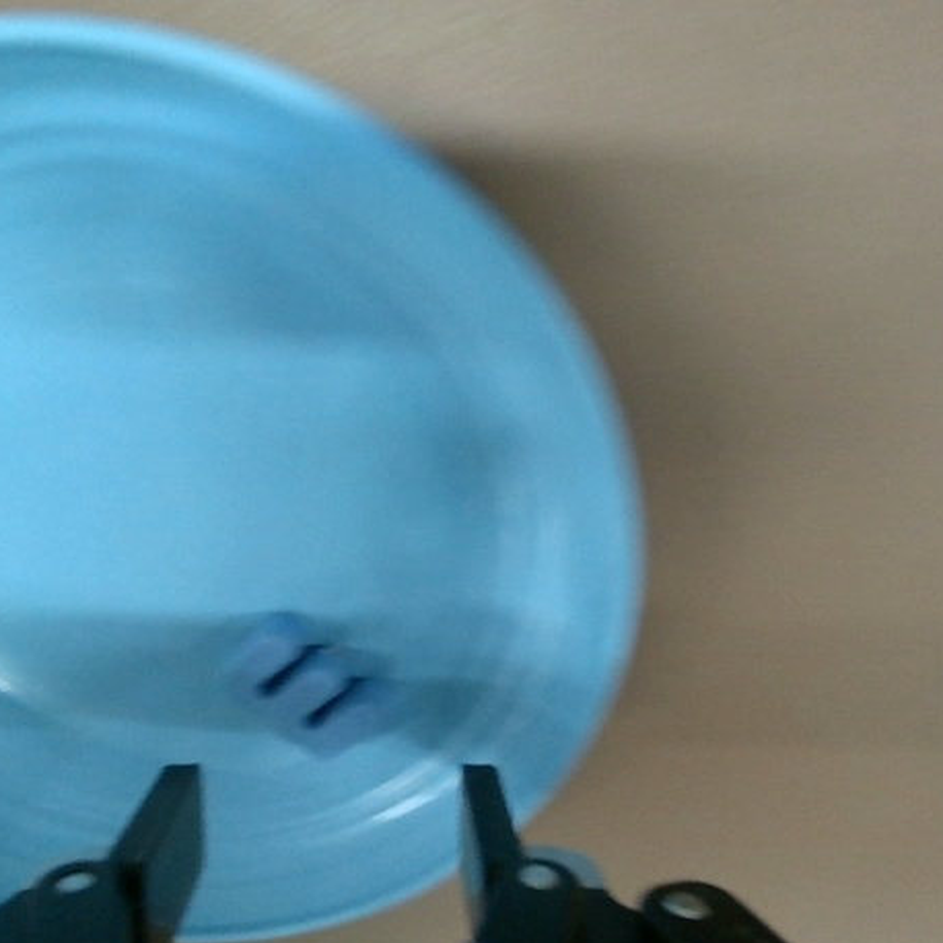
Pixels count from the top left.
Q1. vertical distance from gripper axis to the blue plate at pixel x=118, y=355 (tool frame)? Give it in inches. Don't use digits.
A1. Four inches up.

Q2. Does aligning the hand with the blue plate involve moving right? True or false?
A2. False.

